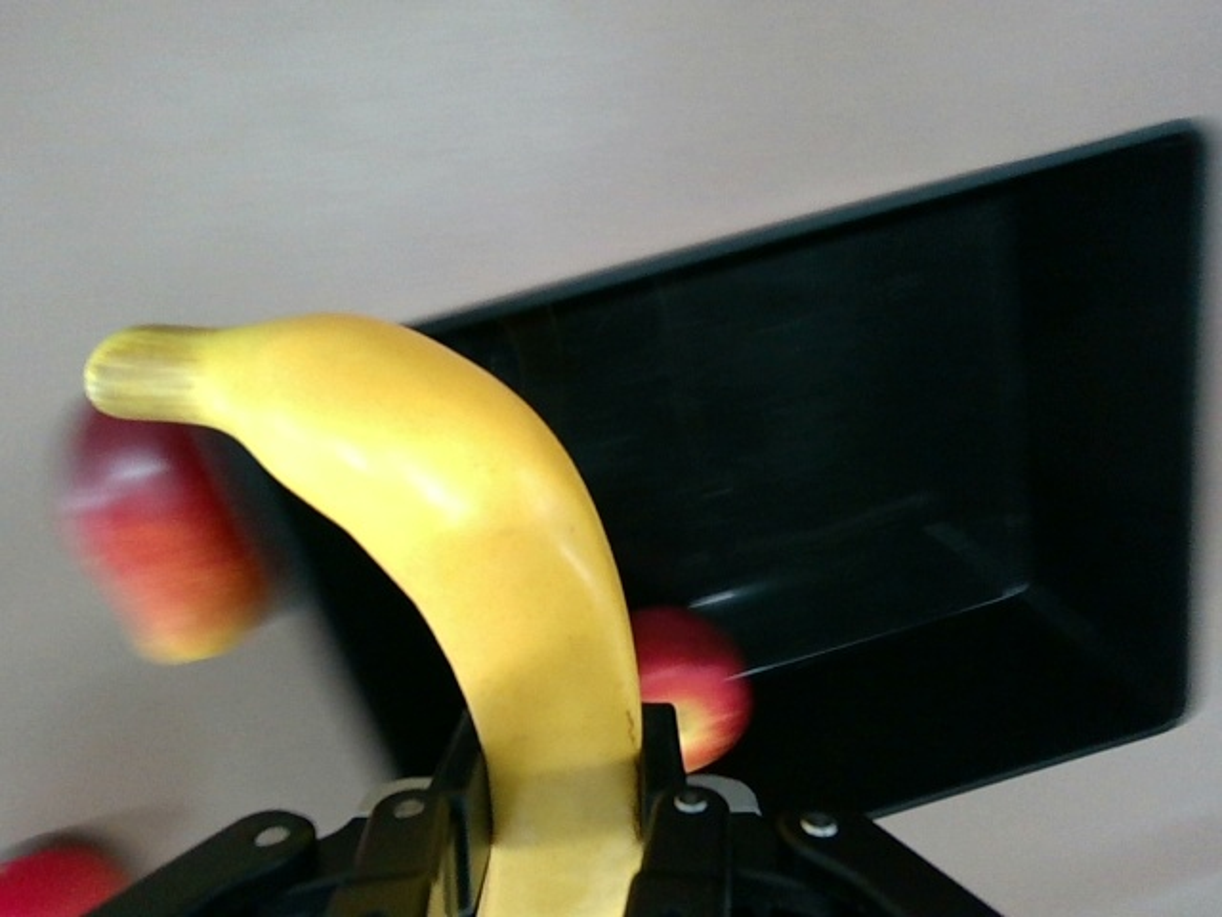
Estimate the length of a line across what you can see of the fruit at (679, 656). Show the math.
True size ≈ 7.3 cm
Edges: (649, 607), (733, 744)
Apparent size = sqrt((733 - 649)^2 + (744 - 607)^2) = 161 px
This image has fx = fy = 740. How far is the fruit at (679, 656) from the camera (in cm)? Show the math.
Distance = focal length * true size / apparent size = 740 * 7.3 / 161 = 33.6 cm
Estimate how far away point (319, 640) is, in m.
0.356
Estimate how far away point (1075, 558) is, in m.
0.356
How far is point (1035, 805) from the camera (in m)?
0.452
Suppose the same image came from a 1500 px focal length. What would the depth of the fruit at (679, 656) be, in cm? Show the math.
Distance = focal length * true size / apparent size = 1500 * 7.3 / 161 = 68.0 cm
